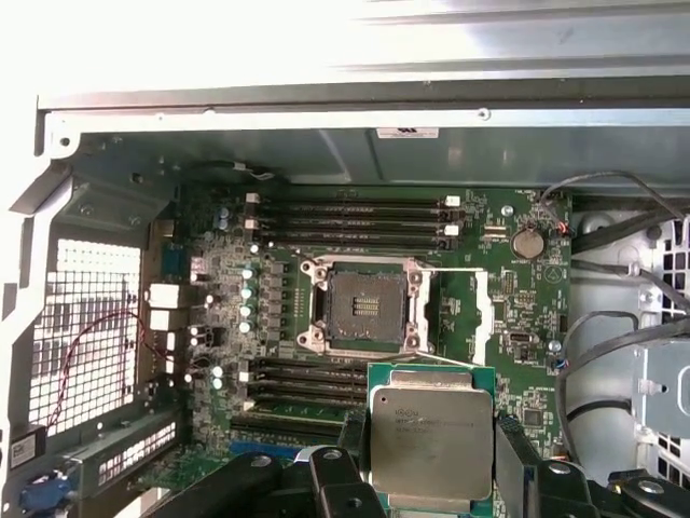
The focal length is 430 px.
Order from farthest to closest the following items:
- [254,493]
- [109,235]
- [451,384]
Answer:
[109,235], [451,384], [254,493]

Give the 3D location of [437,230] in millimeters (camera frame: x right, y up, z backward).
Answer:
(67, 26, -306)

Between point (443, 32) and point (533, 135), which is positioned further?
point (443, 32)

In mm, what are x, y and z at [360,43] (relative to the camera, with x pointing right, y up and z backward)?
(14, 178, -339)

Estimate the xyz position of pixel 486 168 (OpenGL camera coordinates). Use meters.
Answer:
(0.089, 0.061, -0.265)

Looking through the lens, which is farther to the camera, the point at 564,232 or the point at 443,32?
the point at 443,32

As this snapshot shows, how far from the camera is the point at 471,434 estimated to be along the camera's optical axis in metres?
0.149

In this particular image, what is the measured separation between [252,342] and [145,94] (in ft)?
0.647

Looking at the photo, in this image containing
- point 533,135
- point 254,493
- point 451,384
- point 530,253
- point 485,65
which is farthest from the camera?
point 485,65

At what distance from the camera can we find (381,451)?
152 millimetres

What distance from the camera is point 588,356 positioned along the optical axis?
0.250 metres

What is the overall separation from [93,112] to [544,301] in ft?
0.961

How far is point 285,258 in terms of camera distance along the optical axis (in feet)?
1.080

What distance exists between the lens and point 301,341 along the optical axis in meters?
0.324

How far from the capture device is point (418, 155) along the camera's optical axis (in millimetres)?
250

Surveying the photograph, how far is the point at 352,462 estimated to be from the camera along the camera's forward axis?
4.19 inches

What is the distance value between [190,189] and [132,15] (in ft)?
0.593

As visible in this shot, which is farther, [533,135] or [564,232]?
[564,232]

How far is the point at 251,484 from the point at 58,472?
0.652 feet

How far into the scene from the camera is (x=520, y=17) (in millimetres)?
316

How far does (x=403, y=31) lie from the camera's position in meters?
0.333

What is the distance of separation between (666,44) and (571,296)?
18.8 cm

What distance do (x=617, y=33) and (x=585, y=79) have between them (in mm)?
204
